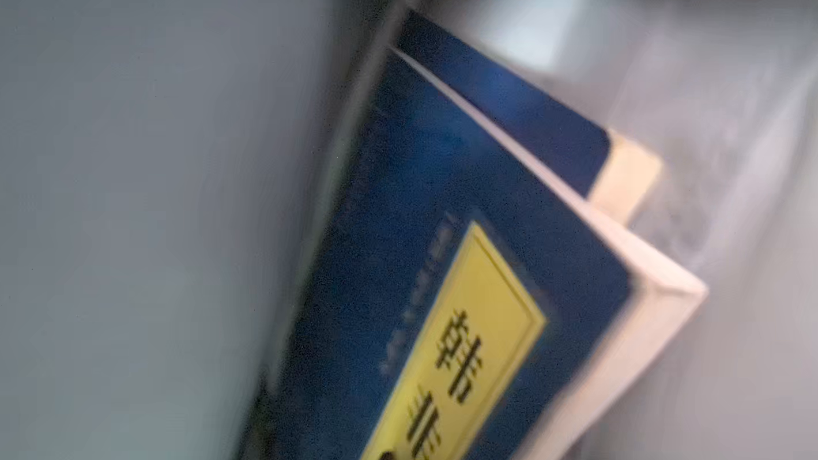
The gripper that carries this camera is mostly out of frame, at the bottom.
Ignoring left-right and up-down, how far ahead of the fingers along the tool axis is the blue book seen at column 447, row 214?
0.030 metres

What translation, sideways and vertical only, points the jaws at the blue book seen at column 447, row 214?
0.001 metres left / 0.044 metres up

